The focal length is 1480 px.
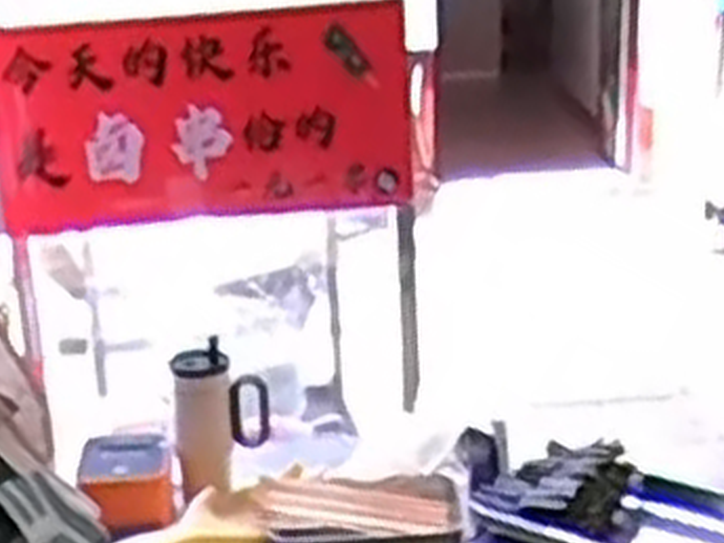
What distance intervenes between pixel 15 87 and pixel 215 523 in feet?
2.968

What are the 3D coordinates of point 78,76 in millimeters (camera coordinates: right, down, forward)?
(-467, -321, 2451)

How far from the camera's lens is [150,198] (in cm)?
254.4

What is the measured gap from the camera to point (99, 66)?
8.028ft

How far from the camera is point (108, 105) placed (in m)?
2.483

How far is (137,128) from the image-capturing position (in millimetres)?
2496

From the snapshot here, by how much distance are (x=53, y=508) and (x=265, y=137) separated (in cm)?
125.0

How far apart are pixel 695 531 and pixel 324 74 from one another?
3.260ft

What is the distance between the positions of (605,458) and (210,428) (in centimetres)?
52.8

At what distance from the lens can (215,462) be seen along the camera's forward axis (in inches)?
80.18

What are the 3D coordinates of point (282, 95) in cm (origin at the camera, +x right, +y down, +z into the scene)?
(-13.4, -29.5, 250.6)

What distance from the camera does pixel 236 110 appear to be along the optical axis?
2.510 meters

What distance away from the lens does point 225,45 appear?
7.993 feet

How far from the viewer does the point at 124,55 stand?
2447mm

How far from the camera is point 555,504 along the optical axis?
192.5 centimetres

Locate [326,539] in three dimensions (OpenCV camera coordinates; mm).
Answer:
(-46, 345, 1881)

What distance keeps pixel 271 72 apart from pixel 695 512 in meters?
1.017
